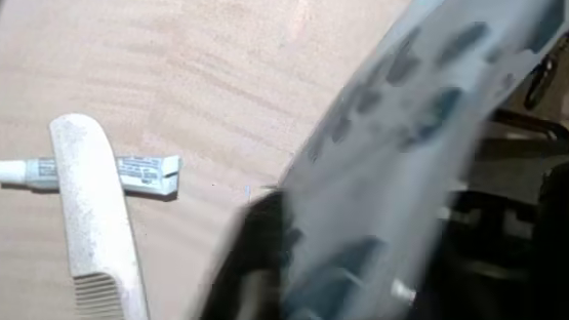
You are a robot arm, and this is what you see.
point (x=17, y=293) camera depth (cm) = 25.7
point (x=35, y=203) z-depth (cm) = 26.9
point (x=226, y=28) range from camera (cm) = 30.7
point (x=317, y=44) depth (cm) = 31.0
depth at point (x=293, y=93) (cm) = 30.1
